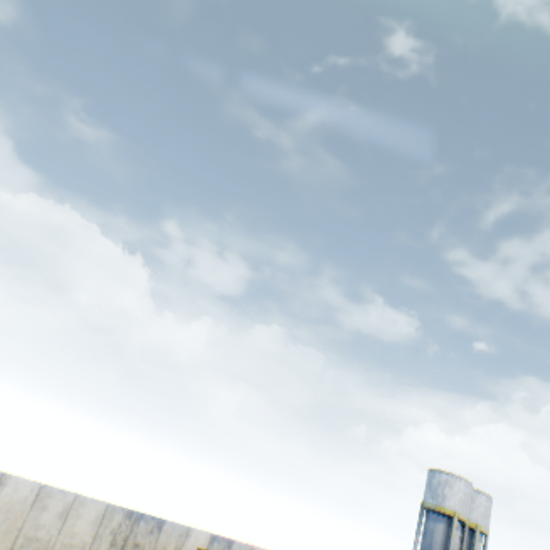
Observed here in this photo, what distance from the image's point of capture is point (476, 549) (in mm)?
55656

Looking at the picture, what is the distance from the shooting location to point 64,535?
1675 centimetres

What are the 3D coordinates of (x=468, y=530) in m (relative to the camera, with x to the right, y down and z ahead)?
(18.76, 23.80, 56.69)

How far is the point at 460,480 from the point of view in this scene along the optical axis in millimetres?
53379

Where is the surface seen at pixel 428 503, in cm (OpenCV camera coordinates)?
(1418, 2027, 5371)

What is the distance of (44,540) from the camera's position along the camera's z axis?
1631cm

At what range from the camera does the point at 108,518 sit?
17.8 metres

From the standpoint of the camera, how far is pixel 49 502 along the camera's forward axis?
16318mm

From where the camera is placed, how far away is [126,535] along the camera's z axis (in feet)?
60.2

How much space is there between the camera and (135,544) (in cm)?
1861

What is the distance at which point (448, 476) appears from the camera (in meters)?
53.6
